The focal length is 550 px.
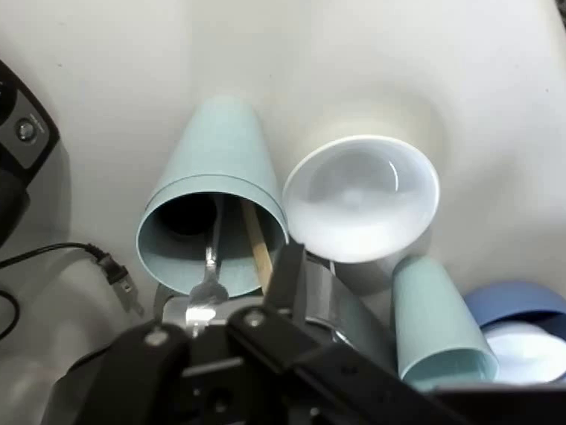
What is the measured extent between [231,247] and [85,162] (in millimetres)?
168

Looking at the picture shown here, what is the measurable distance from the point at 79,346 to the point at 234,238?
30.6 centimetres

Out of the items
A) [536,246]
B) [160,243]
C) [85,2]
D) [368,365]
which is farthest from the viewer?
[536,246]

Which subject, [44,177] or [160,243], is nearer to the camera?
[160,243]

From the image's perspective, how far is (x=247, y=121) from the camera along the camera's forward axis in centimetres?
40.6

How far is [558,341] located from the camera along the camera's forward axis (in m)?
0.529

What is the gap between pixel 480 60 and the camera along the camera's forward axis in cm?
40.9

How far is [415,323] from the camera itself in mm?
472

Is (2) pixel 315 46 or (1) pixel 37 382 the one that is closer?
(2) pixel 315 46

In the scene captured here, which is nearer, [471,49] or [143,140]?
[471,49]

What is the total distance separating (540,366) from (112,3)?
512 millimetres

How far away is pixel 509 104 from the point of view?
434 mm

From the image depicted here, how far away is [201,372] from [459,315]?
40.0 cm

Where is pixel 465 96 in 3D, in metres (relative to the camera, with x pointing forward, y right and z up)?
(0.429, 0.148, 0.095)

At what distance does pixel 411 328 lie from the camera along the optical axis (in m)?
0.474

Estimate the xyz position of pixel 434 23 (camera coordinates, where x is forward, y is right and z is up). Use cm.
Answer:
(39.1, 11.2, 14.0)

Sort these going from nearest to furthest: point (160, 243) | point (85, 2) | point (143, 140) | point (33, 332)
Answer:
1. point (160, 243)
2. point (85, 2)
3. point (143, 140)
4. point (33, 332)

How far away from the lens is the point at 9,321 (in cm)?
56.4

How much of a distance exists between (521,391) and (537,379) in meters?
0.530

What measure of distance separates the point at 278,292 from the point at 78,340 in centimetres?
51.3

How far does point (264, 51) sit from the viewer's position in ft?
1.329

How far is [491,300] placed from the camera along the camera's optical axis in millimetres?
549

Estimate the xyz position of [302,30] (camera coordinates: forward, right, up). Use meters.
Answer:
(0.395, 0.015, 0.132)
